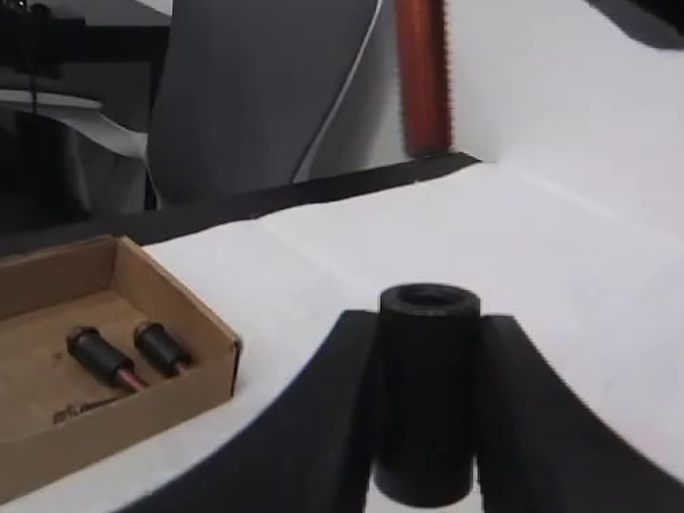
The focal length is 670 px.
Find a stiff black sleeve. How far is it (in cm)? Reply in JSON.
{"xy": [427, 402], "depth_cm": 10.7}
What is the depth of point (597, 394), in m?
0.48
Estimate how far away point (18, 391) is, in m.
0.40
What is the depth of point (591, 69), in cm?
81.5
